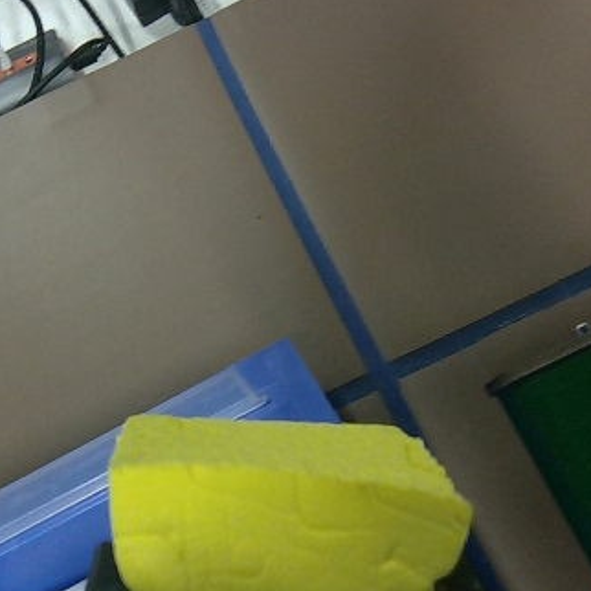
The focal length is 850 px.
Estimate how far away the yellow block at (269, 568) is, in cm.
13.5
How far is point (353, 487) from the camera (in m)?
0.133
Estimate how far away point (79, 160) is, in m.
0.488
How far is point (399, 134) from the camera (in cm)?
45.9
